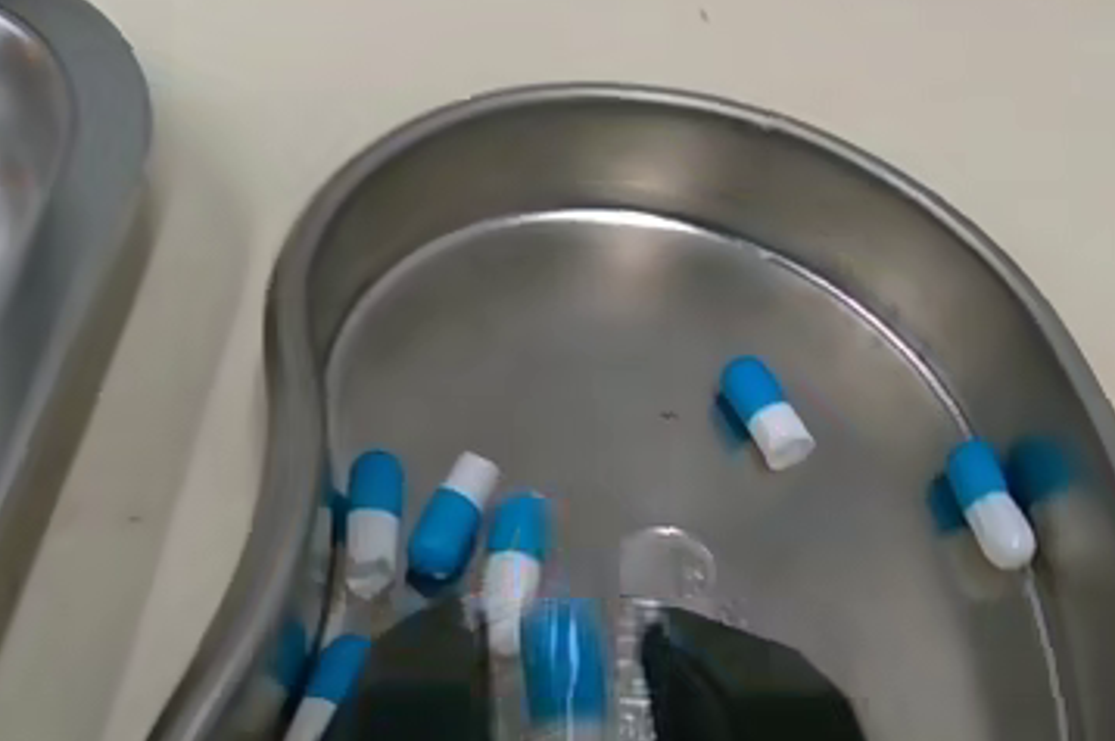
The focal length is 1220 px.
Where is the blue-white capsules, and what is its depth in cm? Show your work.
Pixel: (755, 412)
Opposite edges: (733, 363), (798, 462)
Span in the image = sqrt((798 - 733)^2 + (462 - 363)^2) = 118 px
Actual span: about 1.8 cm
Distance from the camera = focal length * actual span / span in the image = 1220 * 1.8 / 118 = 18.6 cm
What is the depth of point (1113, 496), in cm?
15.8
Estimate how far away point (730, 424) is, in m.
0.19
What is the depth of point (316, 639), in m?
0.15
